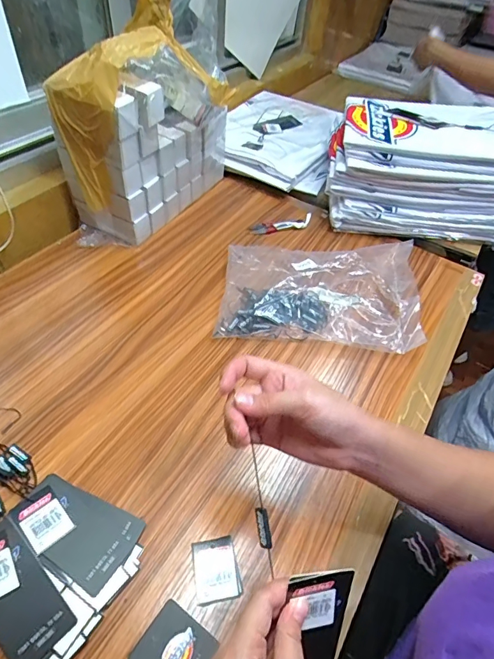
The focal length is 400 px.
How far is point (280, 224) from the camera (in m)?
0.722
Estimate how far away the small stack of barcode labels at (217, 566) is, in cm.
36.7
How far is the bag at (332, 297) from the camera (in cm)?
58.1
